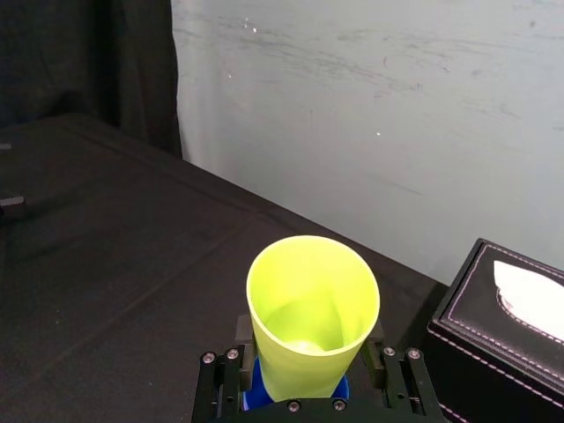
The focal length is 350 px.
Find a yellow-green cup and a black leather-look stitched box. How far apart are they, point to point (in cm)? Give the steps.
Yellow-green cup: pixel (312, 290), depth ≈ 18.0 cm
Black leather-look stitched box: pixel (496, 367), depth ≈ 23.0 cm
Gap in the image plane ≈ 14.2 cm
Depth gap = 23.0 − 18.0 = 5.0 cm
Total distance = √(gap in the image plane² + depth gap²) = √(14.2² + 5.0²) = 15.1 cm
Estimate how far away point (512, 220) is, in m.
0.564
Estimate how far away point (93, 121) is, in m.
0.748
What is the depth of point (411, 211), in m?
0.678
